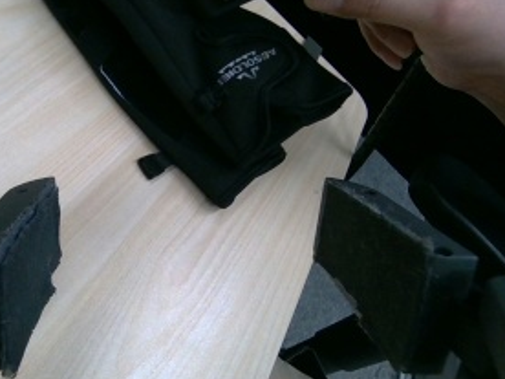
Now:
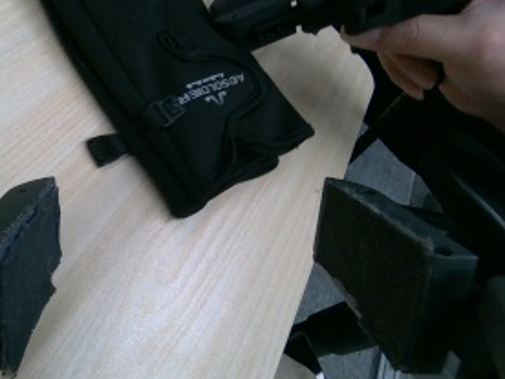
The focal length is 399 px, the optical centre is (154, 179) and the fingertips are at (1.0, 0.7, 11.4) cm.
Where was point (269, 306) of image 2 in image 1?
[269, 306]
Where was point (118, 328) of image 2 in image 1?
[135, 324]
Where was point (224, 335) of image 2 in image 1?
[228, 330]
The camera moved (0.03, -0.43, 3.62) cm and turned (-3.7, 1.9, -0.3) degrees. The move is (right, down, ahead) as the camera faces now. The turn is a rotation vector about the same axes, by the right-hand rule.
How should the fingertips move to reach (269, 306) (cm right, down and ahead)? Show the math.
Same point in image 1: (269, 306)
Lens distortion: small
Corrected for the turn = (269, 306) rotated by (3.7, -1.9, 0.3) degrees = (252, 278)
Disparity in y = 278 - 306 = -28 px
Pixels from centre = 278 - 179 = 99 px
Depth = (focal length * move down - pixels from centre * move ahead) / disparity = (399 * (-0.43) - 99 * 3.62) / (-28) = (-171.57 - 358.38) / (-28) = -529.95 / (-28) = 18.9 cm
Right of the camera = (x - centre x) * depth / focal length = (269 - 154) * 18.9 / 399 = 5.4 cm
Down from the camera = (y - centre y) * depth / focal length = (306 - 179) * 18.9 / 399 = 6.0 cm
From the fingertips = (right, down, depth) - fingertips = (5.4, 6.0, 18.9) - (1.0, 0.7, 11.4) = (4.4, 5.3, 7.5) cm
Between the fingers? no
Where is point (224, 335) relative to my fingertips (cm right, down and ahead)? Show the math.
Same point in image 1: (228, 330)
Lens distortion: small
Corrected for the turn = (228, 330) rotated by (3.7, -1.9, 0.3) degrees = (212, 301)
Disparity in y = 301 - 335 = -34 px
Pixels from centre = 301 - 179 = 122 px
Depth = (focal length * move down - pixels from centre * move ahead) / disparity = (399 * (-0.43) - 122 * 3.62) / (-34) = (-171.57 - 441.64) / (-34) = -613.21 / (-34) = 18.0 cm
Right of the camera = (x - centre x) * depth / focal length = (224 - 154) * 18.0 / 399 = 3.2 cm
Down from the camera = (y - centre y) * depth / focal length = (335 - 179) * 18.0 / 399 = 7.0 cm
From the fingertips = (right, down, depth) - fingertips = (3.2, 7.0, 18.0) - (1.0, 0.7, 11.4) = (2.2, 6.3, 6.6) cm
Between the fingers? no
